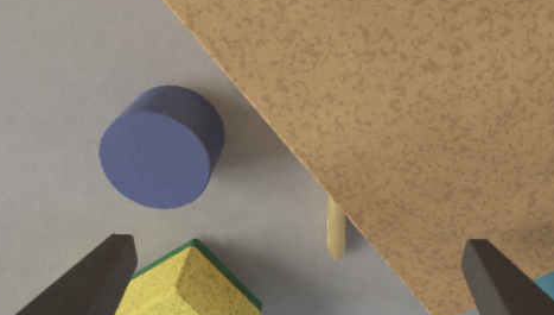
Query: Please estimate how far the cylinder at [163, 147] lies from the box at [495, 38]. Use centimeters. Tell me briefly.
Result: Somewhere around 13.7 cm.
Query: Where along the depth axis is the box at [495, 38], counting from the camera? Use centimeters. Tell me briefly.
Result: Maybe 11.3 cm.
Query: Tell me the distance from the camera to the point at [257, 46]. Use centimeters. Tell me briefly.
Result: Depth: 12.1 cm.
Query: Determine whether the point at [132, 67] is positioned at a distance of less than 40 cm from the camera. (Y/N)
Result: Y
